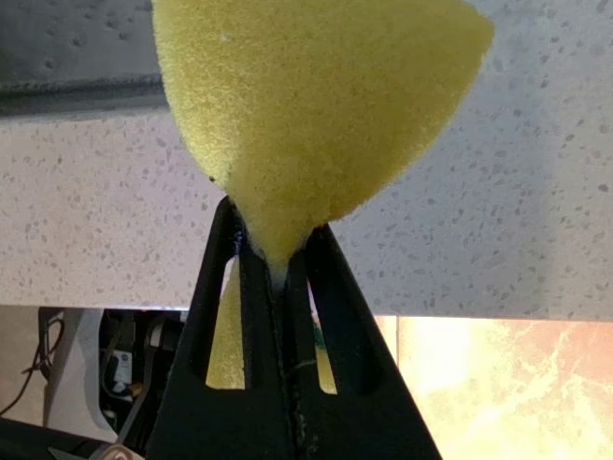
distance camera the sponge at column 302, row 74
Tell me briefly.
10.7 cm.
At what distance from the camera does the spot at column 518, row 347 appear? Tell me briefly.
Somewhere near 125.9 cm.
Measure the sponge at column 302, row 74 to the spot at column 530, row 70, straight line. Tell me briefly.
approx 19.4 cm
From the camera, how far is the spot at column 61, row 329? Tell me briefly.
I'd estimate 109.8 cm.
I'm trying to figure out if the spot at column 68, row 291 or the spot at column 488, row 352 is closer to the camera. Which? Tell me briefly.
The spot at column 68, row 291 sits closer.
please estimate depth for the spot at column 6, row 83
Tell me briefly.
It's about 52.4 cm away.
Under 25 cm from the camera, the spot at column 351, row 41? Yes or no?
Yes.
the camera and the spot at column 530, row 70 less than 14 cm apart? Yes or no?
No.
